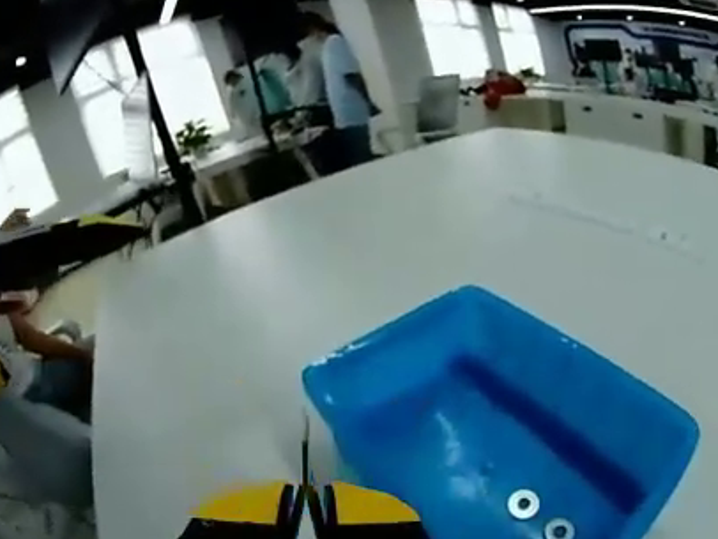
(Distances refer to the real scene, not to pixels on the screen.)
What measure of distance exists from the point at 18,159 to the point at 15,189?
0.332 meters

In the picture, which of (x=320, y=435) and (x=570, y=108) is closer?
(x=320, y=435)

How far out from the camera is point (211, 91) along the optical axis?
3540 millimetres

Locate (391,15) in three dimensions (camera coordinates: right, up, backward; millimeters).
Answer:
(432, 2601, -3173)

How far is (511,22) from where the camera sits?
15.735 ft

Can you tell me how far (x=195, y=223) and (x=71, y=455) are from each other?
784mm

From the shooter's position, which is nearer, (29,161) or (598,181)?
(598,181)

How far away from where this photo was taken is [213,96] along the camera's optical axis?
3.569 meters

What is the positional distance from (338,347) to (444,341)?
0.093 m

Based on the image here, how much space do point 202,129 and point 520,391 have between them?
314.2 cm

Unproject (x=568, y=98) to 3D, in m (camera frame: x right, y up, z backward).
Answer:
(1.441, 1.163, -2.041)

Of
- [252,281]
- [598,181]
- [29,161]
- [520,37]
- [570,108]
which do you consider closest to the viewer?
[252,281]

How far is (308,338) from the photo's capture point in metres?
0.303

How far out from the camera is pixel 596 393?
149 millimetres

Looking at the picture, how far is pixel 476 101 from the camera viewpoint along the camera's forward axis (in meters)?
2.608

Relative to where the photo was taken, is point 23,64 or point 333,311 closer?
point 333,311

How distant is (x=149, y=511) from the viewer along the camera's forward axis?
163 millimetres

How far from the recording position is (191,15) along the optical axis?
10.305 feet

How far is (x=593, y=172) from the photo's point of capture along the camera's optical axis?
22.35 inches

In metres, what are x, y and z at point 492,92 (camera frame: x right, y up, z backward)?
(1.059, 1.358, -2.521)

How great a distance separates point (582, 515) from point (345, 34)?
4216 mm

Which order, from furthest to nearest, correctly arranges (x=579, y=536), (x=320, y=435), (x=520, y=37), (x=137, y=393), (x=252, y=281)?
1. (x=520, y=37)
2. (x=252, y=281)
3. (x=137, y=393)
4. (x=320, y=435)
5. (x=579, y=536)

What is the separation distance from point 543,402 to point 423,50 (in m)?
4.194
